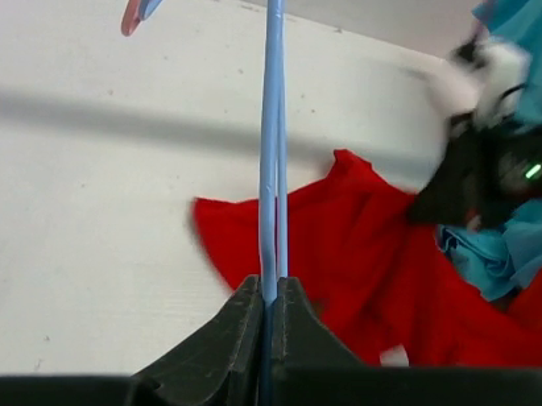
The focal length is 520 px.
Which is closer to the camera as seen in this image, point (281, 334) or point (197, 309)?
point (281, 334)

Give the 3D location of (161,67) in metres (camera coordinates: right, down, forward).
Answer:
(-0.132, -0.163, 0.639)

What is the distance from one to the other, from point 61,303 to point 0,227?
0.088 metres

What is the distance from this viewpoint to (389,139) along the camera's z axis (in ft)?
2.405

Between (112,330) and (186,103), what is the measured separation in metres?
0.294

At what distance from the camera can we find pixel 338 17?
837mm

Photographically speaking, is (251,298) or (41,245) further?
(41,245)

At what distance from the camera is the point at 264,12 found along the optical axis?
797 mm

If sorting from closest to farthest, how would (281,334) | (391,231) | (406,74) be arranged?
(281,334), (391,231), (406,74)

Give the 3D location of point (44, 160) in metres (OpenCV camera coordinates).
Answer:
(-0.217, -0.041, 0.504)

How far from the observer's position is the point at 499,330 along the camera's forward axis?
541 mm

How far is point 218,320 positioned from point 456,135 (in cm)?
36.0

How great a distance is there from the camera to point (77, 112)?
0.552 metres

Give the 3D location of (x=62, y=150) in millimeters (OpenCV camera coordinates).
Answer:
(-205, -51, 518)

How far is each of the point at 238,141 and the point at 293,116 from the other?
4.06 inches

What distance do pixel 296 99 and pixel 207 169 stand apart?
0.643ft

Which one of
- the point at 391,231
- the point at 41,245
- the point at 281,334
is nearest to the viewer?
the point at 281,334

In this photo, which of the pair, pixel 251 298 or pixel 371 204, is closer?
pixel 251 298

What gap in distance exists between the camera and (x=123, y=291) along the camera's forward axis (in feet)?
1.495

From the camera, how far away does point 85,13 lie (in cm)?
64.2

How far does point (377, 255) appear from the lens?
0.551 meters

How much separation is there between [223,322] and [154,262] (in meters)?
0.393

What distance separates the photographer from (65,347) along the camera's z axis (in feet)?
1.347
